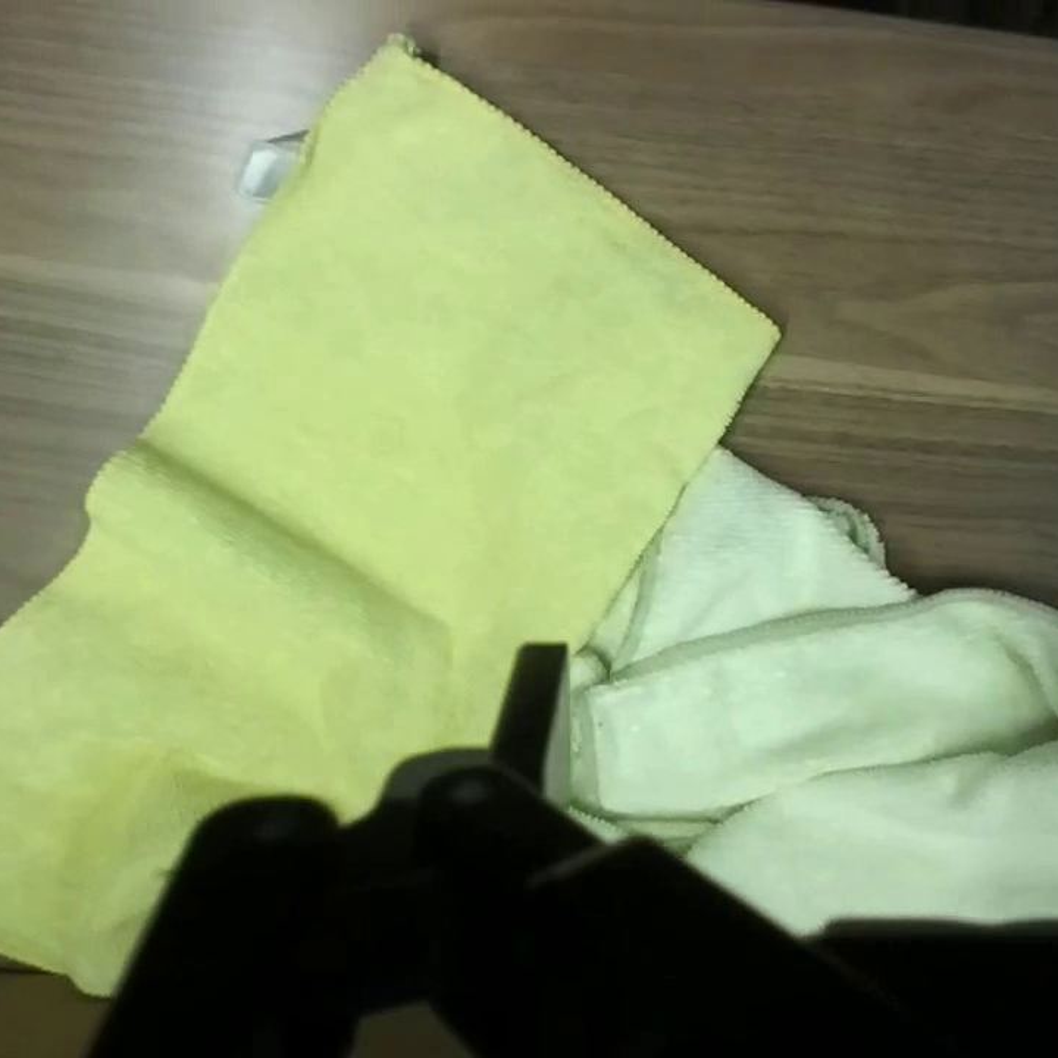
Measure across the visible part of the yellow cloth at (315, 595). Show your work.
Actual size ≈ 33.0 cm
Endpoints: (72, 976), (584, 177)
Apparent size = √((584 − 72)² + (976 − 177)²) = 949 px
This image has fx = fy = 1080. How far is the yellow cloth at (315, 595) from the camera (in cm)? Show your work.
Depth = focal length × actual size ÷ apparent size = 1080 × 33.0 ÷ 949 = 37.6 cm
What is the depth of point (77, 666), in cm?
36.0
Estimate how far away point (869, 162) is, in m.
0.343
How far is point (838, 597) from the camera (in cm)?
35.8
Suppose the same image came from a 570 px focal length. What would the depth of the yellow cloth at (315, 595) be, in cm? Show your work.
Depth = focal length × actual size ÷ apparent size = 570 × 33.0 ÷ 949 = 19.8 cm
